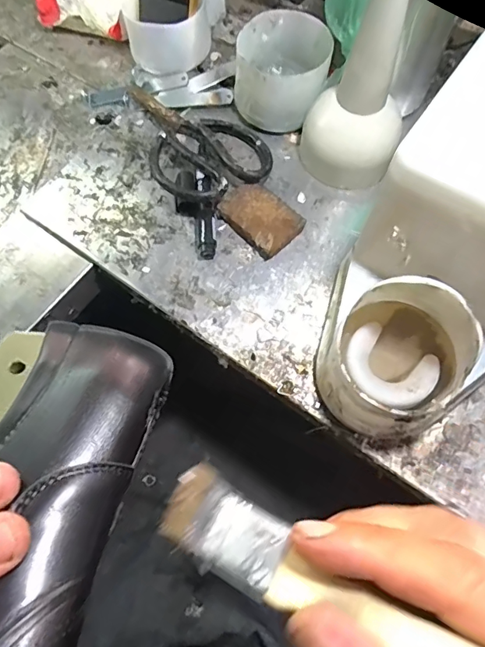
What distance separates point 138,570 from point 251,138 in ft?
1.379

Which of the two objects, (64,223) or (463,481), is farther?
(64,223)

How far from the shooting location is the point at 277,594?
149mm

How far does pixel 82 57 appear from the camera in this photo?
20.61 inches

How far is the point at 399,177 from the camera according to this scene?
10.41 inches

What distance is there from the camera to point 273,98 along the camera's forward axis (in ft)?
1.361

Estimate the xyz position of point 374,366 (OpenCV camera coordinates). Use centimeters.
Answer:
(10.2, 3.3, 35.9)

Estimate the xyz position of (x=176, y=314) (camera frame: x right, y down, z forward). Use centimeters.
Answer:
(-5.6, -0.8, 38.9)

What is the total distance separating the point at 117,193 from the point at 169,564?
34.7 centimetres

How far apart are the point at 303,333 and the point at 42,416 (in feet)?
0.766

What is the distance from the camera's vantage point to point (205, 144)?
445mm

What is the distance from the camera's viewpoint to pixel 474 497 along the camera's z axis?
33.3cm

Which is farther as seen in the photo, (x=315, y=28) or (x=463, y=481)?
(x=315, y=28)

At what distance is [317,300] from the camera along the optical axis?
39.1 cm

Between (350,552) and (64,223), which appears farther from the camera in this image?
(64,223)

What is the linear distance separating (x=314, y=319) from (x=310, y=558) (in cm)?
25.7

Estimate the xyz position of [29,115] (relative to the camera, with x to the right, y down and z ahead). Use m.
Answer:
(-0.229, -0.223, 0.484)

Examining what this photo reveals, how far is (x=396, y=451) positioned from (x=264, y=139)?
310 millimetres

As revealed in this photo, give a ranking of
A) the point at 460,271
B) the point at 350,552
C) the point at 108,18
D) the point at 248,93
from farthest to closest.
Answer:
1. the point at 108,18
2. the point at 248,93
3. the point at 460,271
4. the point at 350,552

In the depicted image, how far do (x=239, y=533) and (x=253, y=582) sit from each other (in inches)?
0.60

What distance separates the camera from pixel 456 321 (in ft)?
1.029

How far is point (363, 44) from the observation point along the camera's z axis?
340 millimetres

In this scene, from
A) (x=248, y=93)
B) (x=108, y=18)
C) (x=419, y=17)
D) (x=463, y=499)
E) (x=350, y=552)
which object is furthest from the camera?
(x=108, y=18)
